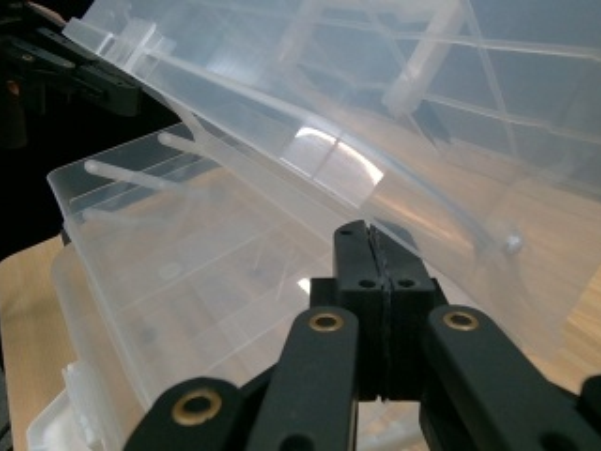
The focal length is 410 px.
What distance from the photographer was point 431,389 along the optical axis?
71 mm

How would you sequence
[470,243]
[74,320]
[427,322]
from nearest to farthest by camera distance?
[427,322], [470,243], [74,320]

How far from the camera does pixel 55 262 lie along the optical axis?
0.341 m

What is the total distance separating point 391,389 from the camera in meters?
0.079

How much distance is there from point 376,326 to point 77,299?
0.316m

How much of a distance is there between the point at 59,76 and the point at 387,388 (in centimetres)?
32.6

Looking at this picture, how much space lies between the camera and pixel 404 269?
0.276 ft

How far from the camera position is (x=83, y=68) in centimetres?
30.7

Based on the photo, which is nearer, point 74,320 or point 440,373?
point 440,373

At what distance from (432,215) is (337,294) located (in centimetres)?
3.1

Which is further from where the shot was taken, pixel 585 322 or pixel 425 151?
pixel 585 322

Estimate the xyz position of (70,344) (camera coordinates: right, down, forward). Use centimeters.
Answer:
(-21.8, 11.4, 40.6)

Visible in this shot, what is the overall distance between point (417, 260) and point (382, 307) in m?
0.016

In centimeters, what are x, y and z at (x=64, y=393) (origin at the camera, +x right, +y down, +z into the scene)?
(-14.7, 10.5, 26.7)

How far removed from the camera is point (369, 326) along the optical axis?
7.8cm

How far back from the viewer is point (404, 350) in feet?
0.256

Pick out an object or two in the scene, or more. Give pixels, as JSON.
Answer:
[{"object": "open box", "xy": [181, 273]}, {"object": "slanted lid", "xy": [461, 113]}]

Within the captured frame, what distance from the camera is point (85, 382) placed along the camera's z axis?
243 millimetres
